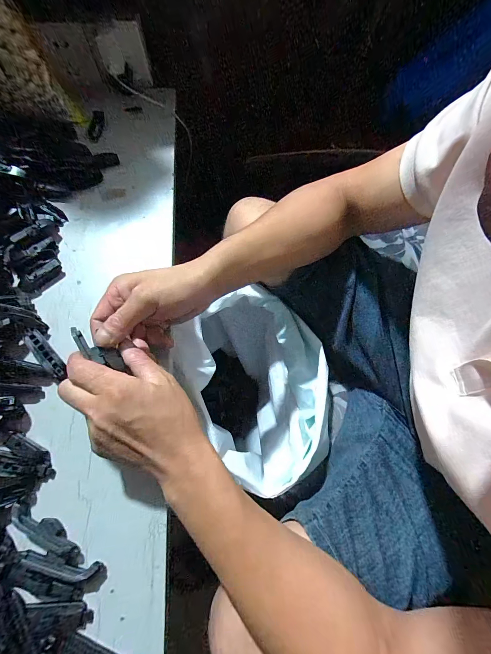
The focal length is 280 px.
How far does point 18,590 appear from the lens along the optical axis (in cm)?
24.9

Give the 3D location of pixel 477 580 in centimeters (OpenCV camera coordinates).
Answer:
(23.4, 25.6, 28.5)

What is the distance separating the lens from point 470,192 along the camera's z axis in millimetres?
233

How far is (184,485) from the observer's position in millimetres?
237

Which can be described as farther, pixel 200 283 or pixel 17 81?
pixel 17 81

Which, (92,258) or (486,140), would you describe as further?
(92,258)

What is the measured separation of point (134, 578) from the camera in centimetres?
26.6

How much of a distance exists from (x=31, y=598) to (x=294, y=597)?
0.229m

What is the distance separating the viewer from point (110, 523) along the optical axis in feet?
0.909

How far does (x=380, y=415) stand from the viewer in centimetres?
45.4

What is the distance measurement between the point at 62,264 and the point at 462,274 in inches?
17.82

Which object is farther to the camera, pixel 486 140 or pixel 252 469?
pixel 252 469

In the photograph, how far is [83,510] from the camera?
28.1 centimetres

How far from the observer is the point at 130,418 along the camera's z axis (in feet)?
0.760

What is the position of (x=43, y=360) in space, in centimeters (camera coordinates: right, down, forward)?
(-22.5, 3.8, 31.5)

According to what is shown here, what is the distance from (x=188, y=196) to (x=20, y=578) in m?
0.566

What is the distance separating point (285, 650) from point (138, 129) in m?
0.704

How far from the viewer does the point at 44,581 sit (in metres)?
0.252

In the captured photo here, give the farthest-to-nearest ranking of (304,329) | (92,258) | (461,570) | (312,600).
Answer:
(304,329), (92,258), (461,570), (312,600)

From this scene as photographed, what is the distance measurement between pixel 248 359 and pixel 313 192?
0.459 metres

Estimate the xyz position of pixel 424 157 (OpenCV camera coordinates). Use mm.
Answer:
(173, -163, 272)

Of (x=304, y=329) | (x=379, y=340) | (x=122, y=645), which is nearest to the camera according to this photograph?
(x=122, y=645)

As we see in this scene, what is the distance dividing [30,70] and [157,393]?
49.5 cm
